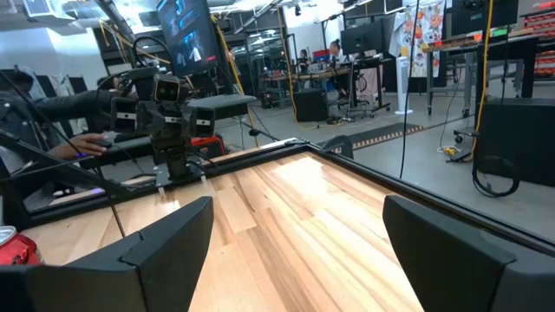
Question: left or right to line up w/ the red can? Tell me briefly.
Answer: Hmm, left.

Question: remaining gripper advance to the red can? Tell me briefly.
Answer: I'd say 0.070 m.

